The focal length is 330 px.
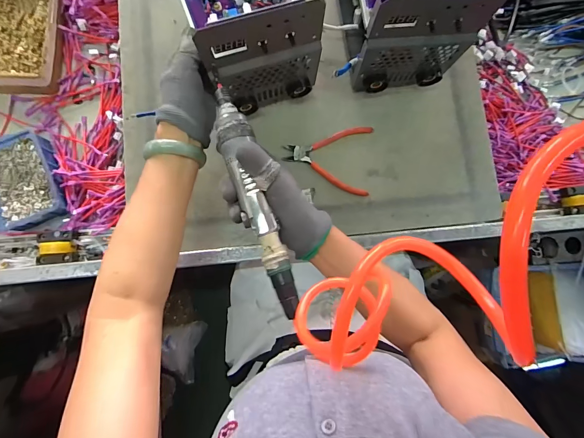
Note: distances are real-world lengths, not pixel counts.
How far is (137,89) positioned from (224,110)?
250mm

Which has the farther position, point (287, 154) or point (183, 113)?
point (287, 154)

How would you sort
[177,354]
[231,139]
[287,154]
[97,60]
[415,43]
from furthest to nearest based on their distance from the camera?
[177,354], [97,60], [287,154], [415,43], [231,139]

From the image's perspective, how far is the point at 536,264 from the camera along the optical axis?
1.772 feet

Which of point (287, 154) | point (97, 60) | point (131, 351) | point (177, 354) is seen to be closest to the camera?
point (131, 351)

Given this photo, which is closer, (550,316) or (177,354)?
(550,316)

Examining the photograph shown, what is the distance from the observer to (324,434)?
0.850ft

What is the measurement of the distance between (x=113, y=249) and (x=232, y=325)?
33.2 cm

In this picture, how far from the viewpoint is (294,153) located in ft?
1.697

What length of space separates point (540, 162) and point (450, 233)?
43.0 cm

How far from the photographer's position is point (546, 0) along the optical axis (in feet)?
2.001

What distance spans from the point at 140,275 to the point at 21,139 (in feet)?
1.310

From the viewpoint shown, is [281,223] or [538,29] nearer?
[281,223]

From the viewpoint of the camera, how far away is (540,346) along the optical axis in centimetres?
57.5

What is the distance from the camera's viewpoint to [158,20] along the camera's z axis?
0.544m

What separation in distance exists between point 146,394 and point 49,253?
35.2 cm

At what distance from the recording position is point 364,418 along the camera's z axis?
0.866 feet

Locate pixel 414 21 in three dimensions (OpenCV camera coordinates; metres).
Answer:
(0.151, -0.244, 0.382)

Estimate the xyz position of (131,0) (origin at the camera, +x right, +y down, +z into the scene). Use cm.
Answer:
(-26.7, -36.7, 54.5)

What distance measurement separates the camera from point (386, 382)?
0.945 ft

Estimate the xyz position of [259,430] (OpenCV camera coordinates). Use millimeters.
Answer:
(-24, 164, 264)

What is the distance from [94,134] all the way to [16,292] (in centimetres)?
28.3

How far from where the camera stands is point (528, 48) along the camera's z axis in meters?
0.614
